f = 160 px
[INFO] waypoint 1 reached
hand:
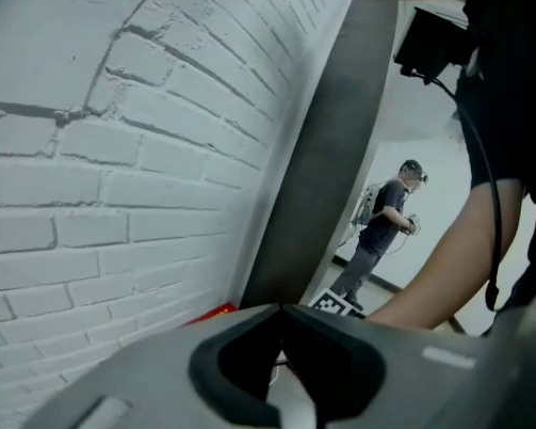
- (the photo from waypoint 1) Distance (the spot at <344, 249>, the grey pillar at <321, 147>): 273.2 cm
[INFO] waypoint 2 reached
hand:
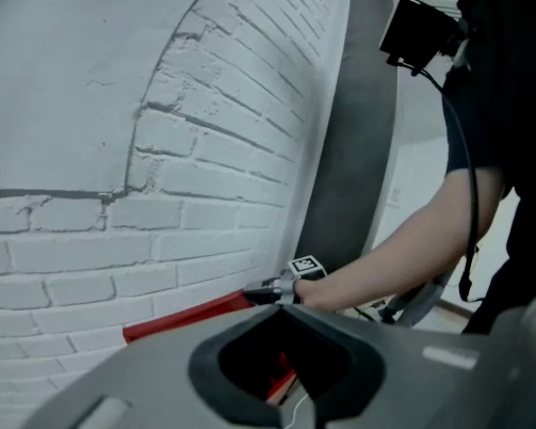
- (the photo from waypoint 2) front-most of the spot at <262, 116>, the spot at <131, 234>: the spot at <131, 234>
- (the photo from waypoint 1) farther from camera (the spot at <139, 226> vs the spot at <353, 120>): the spot at <353, 120>
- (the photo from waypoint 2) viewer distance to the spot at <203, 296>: 33.1 cm
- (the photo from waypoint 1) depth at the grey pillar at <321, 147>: 41.8 cm
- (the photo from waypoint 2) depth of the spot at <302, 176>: 46.8 cm
